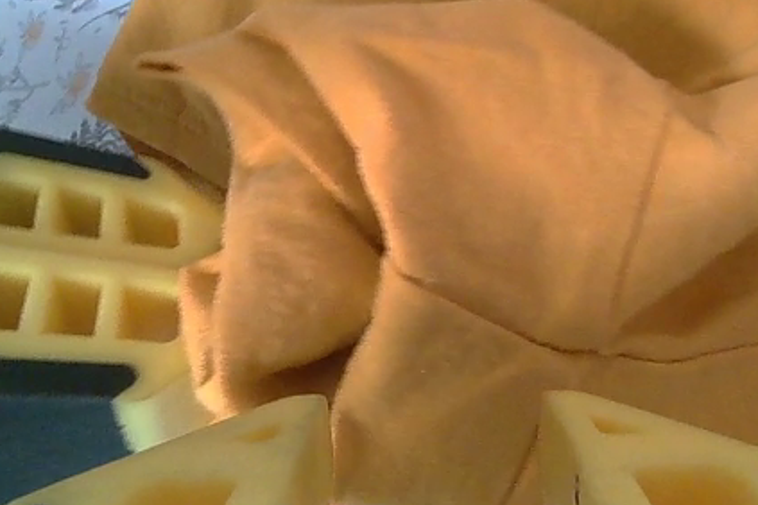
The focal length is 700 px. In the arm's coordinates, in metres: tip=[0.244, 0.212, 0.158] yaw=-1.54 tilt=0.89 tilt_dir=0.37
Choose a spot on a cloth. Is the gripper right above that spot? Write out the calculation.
Cloth: pixel (570, 51)
Where the gripper would land: (493, 427)
Gap right in the image ≈ 0.020 m
Gap up in the image ≈ 0.065 m
Image right, in the arm's axes = (cos(yaw), sin(yaw)) = (cos(-1.54), sin(-1.54)) = (0.031, -1.000)
Image up, in the arm's axes = (-sin(yaw), cos(yaw)) = (1.000, 0.031)
Move = gap right · image right + gap up · image up = 0.020 · (0.031, -1.000) + 0.065 · (1.000, 0.031) = (0.066, -0.018) m
New position = tip + move = (0.244, 0.212) + (0.066, -0.018) = (0.310, 0.194) m
Length of the move = √(0.066² + (-0.018)²) = 0.068 m
Lined up (within 0.02 m)? 0.068 ≥ 0.02, so no
